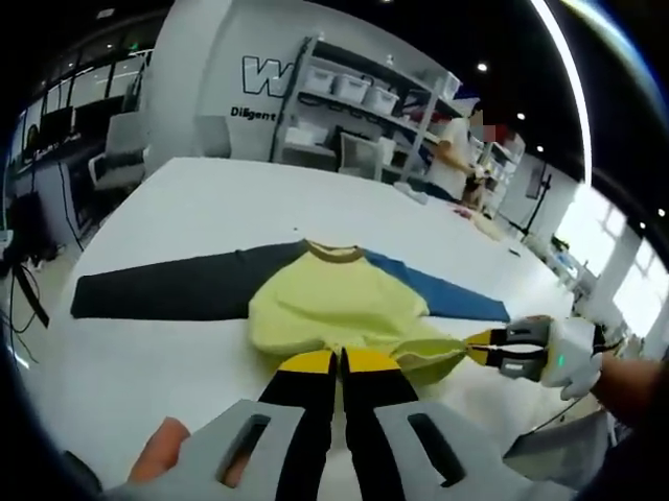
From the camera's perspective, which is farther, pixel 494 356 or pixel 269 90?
pixel 269 90

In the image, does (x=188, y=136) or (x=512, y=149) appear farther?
(x=512, y=149)

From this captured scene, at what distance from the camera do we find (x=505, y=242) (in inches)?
43.99

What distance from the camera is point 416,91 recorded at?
84.14 inches

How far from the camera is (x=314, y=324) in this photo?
287 mm

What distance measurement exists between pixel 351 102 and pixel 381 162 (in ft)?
2.80

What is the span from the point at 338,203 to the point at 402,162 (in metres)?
2.16

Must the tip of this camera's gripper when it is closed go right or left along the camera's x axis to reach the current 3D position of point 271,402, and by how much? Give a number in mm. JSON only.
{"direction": "left", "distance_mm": 20}

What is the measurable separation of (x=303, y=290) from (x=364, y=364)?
0.825ft

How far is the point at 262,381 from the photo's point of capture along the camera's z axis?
20.1cm

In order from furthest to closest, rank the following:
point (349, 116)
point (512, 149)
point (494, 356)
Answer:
point (512, 149), point (349, 116), point (494, 356)

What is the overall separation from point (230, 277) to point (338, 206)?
0.44m

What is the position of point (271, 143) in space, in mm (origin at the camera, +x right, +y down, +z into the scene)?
(-777, -1212, 2220)

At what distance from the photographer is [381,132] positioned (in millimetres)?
2621

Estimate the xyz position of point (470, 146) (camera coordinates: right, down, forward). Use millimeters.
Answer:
(1000, -796, 1349)

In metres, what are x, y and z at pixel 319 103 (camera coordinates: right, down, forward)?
(-0.238, -1.684, 2.139)

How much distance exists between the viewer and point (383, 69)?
5.695ft

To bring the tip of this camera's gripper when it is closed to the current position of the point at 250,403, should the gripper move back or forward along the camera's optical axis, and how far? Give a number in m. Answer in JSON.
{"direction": "back", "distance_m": 0.070}

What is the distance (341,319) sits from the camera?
0.30m

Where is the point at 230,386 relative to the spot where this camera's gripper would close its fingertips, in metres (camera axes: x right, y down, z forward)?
(-0.113, 0.093, 0.057)

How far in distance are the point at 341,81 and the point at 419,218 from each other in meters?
1.63

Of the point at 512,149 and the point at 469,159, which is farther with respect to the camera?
the point at 512,149

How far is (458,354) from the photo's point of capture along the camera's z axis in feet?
0.75

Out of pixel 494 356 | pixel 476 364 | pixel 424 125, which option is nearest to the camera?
pixel 494 356

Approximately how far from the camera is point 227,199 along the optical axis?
515mm

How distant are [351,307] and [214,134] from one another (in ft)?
6.07

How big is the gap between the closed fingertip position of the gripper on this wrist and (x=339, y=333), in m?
0.17
